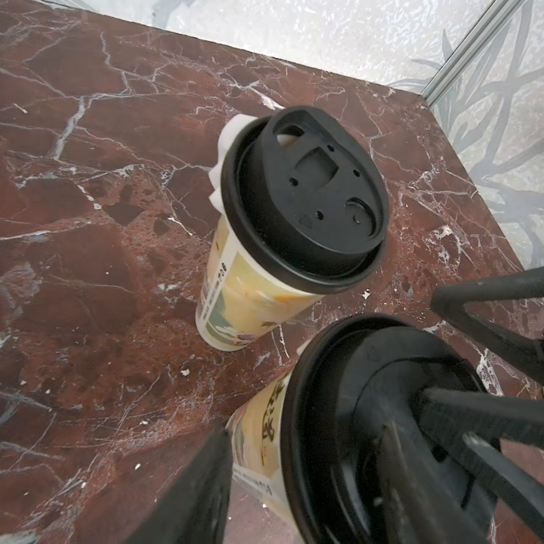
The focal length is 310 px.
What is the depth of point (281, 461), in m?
0.101
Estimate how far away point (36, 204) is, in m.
0.251
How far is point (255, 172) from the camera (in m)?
0.124
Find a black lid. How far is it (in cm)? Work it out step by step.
Pixel: (304, 195)
Edge pixels: (251, 122), (361, 279)
Size in the image = sqrt((361 - 251)^2 + (279 - 122)^2) = 192 px
True size ≈ 8.6 cm
Depth = focal length * true size / size in the image = 310 * 8.6 / 192 = 13.9 cm
